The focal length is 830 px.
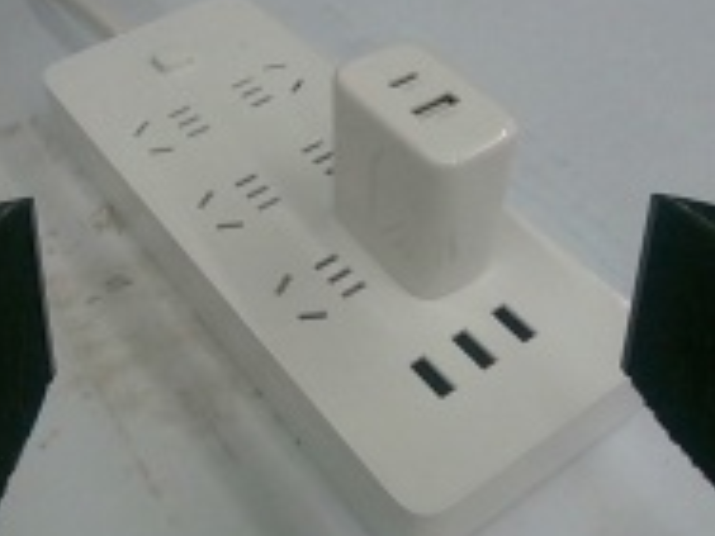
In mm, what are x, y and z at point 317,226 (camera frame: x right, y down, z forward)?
(-12, -12, 242)

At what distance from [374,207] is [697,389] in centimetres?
12.7

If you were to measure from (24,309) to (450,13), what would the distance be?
0.977 feet

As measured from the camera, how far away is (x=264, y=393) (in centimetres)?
23.4

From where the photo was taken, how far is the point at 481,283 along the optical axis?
229 mm

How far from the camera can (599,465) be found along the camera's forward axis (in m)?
0.23

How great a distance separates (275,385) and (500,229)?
0.08m

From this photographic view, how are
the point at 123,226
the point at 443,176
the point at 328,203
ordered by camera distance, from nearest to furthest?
1. the point at 443,176
2. the point at 328,203
3. the point at 123,226

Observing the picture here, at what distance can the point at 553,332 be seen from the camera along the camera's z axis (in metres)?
0.22

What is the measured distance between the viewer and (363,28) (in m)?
0.36

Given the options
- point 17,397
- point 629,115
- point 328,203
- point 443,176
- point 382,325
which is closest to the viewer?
point 17,397

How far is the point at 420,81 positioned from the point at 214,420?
0.11 m

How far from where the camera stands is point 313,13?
368 millimetres

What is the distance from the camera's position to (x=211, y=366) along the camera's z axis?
0.24 metres

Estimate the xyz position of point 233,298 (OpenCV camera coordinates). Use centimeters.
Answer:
(-3.4, 0.8, 22.4)

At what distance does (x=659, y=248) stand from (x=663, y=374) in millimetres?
17

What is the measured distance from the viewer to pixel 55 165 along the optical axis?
0.30m

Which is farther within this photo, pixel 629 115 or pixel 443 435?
pixel 629 115

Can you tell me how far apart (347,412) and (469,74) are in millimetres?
184

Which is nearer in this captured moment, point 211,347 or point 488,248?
point 488,248

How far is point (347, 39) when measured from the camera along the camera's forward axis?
35.5 centimetres

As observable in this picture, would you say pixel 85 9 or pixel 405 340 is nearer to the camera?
pixel 405 340

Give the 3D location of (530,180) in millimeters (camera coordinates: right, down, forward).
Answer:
(60, -30, 299)
